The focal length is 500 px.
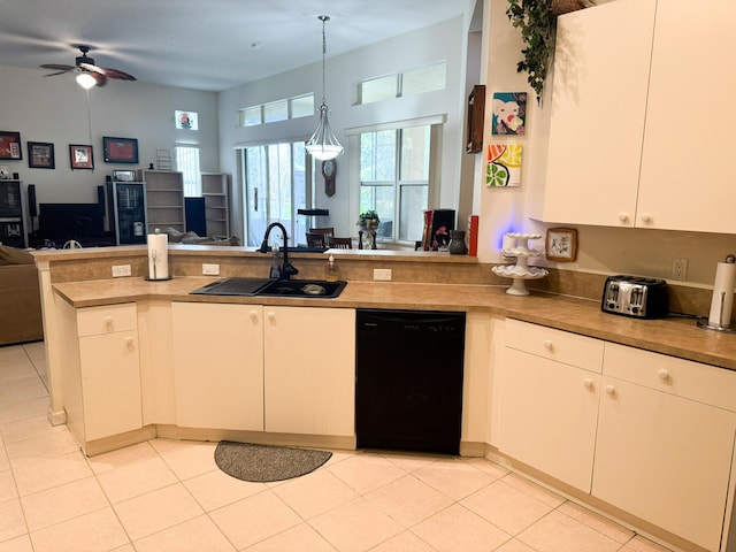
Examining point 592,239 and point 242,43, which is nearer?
point 592,239

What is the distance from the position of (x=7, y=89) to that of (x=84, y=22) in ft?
11.0

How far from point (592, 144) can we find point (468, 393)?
142cm

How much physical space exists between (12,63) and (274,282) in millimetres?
7634

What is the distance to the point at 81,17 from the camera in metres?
5.58

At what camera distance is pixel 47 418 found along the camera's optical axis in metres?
3.23

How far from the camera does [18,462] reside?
2.70 m

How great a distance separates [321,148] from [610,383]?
4519 mm

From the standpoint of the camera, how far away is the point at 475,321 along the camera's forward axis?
2.63 metres

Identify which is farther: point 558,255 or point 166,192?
point 166,192

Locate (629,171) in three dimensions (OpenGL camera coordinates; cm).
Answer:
(122, 48, -231)

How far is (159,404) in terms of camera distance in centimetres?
290

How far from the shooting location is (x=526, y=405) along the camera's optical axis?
2.51 metres

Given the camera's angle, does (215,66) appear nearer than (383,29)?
No

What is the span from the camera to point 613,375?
216cm

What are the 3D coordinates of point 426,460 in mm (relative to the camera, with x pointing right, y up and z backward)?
(326, -1037, -2787)

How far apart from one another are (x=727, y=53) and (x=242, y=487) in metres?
2.90

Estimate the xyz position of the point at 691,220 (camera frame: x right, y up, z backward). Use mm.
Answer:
(1403, 242, -2150)

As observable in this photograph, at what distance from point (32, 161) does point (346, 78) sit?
5.43 meters

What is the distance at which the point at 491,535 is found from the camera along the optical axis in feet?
7.17

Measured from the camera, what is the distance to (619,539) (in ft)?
7.12

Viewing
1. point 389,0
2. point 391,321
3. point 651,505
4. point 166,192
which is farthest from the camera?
point 166,192

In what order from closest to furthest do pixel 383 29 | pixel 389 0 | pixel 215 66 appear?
1. pixel 389 0
2. pixel 383 29
3. pixel 215 66
